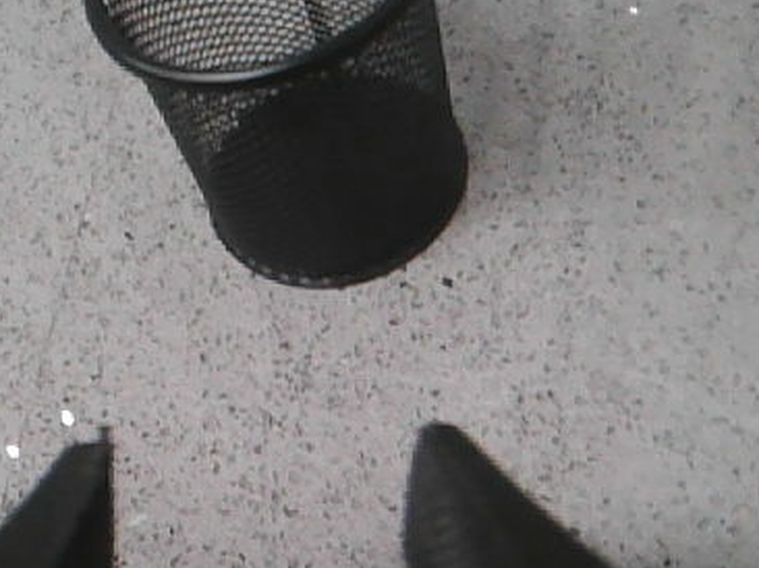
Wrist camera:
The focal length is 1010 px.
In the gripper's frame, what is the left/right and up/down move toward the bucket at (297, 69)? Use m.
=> right 0.009 / up 0.027
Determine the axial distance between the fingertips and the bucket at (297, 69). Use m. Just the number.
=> 0.118
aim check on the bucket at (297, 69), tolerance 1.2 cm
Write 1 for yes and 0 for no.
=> 0
